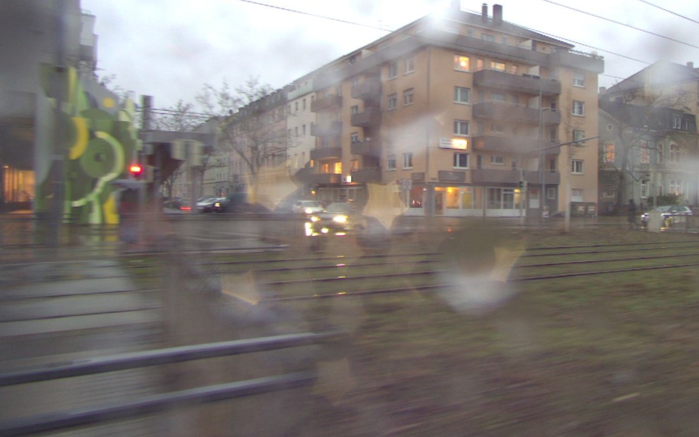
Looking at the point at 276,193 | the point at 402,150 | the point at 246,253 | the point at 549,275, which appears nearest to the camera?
the point at 549,275

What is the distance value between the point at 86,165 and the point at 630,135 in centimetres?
5282

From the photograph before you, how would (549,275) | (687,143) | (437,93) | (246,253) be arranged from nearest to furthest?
(549,275)
(246,253)
(437,93)
(687,143)

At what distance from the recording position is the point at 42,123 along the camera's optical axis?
29.2 m

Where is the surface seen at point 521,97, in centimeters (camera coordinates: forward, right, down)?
(4856, 1627, -1094)

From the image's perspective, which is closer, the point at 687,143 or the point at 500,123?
the point at 500,123

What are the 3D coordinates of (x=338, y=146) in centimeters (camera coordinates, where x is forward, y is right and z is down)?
(5844, -122, -763)

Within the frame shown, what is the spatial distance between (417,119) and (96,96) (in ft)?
81.5

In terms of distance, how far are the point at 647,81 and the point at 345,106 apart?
4071 cm

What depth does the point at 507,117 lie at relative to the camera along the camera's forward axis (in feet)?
157

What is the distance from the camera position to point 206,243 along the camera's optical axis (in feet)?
42.9

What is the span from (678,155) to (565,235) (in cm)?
4970

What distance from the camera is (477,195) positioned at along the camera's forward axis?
4743cm

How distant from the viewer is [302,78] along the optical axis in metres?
72.0

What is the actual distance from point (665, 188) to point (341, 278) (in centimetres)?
5993

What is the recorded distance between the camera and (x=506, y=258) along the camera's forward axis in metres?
12.3

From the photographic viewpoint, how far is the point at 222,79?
3739 centimetres

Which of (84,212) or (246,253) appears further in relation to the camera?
(84,212)

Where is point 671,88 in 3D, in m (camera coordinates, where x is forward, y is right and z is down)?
(63.92, 41.03, -15.93)

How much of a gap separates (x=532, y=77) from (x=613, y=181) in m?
18.8

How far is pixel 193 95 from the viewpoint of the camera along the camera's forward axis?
124 ft

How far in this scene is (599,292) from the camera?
810 centimetres
